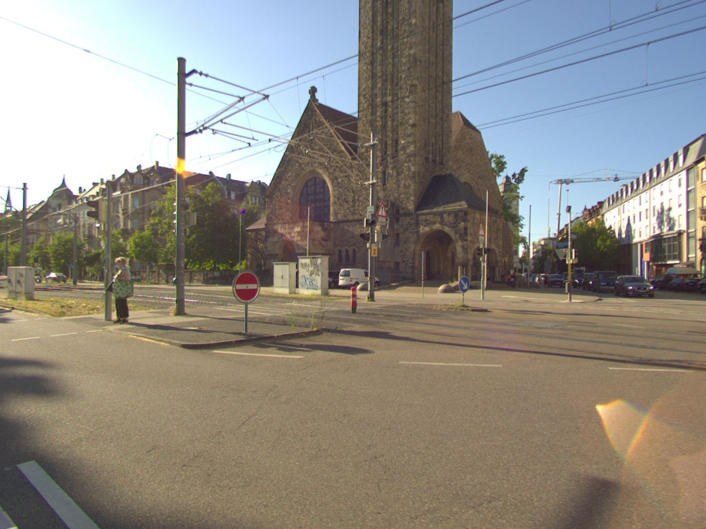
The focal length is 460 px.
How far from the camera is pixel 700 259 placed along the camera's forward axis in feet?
194

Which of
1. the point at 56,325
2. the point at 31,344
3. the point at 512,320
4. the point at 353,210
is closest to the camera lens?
the point at 31,344

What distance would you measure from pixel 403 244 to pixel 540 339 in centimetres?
3469

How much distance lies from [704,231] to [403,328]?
63.6 metres

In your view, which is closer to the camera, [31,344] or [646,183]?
[31,344]

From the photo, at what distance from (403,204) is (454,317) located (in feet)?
101

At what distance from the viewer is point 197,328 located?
1048 centimetres

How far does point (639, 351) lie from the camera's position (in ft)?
26.2

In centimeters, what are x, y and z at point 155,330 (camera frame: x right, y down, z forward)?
(-437, 143, 1010)

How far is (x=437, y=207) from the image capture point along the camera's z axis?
41.8m

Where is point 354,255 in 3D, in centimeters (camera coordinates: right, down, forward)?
(12, -95, 4860)

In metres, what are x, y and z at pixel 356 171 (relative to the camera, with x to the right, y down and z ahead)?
(0.36, -9.36, 47.89)

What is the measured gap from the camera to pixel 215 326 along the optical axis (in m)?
10.7

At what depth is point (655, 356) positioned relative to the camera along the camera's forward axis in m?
7.50

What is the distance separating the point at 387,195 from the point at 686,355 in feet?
127

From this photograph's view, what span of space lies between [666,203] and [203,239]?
66.6m

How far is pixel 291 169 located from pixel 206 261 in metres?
15.5

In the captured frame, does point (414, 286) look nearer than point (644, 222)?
Yes

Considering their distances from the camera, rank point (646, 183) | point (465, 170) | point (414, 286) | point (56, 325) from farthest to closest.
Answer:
point (646, 183) > point (465, 170) > point (414, 286) > point (56, 325)

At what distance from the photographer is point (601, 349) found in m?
8.19

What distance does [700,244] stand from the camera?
59.2 meters

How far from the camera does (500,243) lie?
4464cm

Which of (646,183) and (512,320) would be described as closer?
(512,320)
